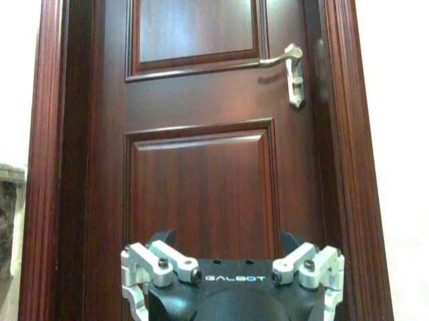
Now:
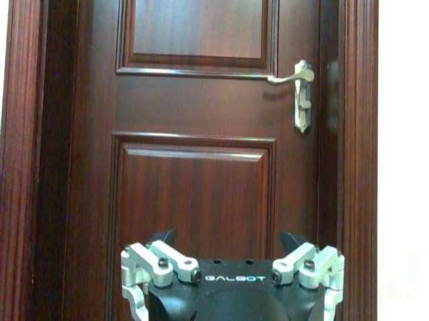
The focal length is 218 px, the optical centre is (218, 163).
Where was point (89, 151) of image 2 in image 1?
[104, 153]
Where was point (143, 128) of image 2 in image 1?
[151, 126]
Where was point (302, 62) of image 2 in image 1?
[291, 45]
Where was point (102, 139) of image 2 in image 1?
[115, 140]
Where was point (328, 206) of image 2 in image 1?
[328, 168]
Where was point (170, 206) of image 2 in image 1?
[178, 194]
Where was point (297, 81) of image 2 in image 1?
[288, 60]
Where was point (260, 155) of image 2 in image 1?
[259, 135]
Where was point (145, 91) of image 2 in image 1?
[151, 93]
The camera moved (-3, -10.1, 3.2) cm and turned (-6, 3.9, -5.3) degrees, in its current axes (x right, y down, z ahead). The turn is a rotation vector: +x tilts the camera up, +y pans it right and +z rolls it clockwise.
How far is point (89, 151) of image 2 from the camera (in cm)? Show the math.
Same point in image 1: (104, 153)
Lens distortion: small
Without the rotation = (104, 153) rotated by (6, -3.9, 5.3) degrees = (85, 117)
Parallax in y = 117 − 151 = -34 px
Pixels from centre = 117 − 163 = -46 px
Depth = (focal length × move down − pixels from centre × move ahead) / parallax = (218 × (-10.1) − (-46) × 3.2) / (-34) = (-2201.8 − (-147.2)) / (-34) = -2054.6 / (-34) = 60.4 cm
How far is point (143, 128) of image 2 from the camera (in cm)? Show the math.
Same point in image 1: (151, 126)
Lens distortion: small, but non-square pixels can throw off triangulation
Depth ≈ 60.0 cm
